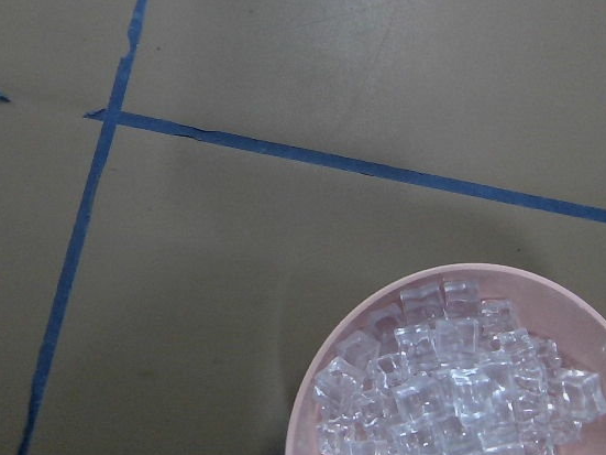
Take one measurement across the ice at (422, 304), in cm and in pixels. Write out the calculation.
Physical span: about 2.5 cm
Endpoints: (403, 309), (442, 299)
Span in the image = sqrt((442 - 403)^2 + (309 - 299)^2) = 40 px
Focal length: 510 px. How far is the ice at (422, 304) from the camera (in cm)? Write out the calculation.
Depth = focal length * physical span / span in the image = 510 * 2.5 / 40 = 31.9 cm
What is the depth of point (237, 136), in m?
0.38
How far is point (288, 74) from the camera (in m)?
0.39
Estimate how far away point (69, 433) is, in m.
0.34
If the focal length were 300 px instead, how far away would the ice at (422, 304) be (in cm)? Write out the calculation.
Depth = focal length * physical span / span in the image = 300 * 2.5 / 40 = 18.8 cm
